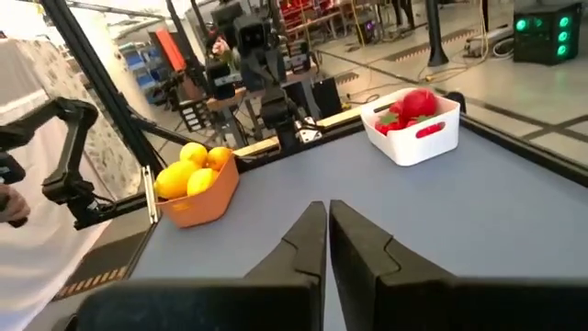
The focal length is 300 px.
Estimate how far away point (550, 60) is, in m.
2.723
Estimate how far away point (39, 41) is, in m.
2.299
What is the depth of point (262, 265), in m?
0.062
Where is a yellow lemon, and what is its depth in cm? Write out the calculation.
Pixel: (193, 153)
Edges: (182, 148), (206, 157)
Size in pixels = √((206 - 182)² + (157 - 148)²) = 26 px
Real size ≈ 6.3 cm
Depth = focal length × real size / size in pixels = 300 × 6.3 / 26 = 72.7 cm
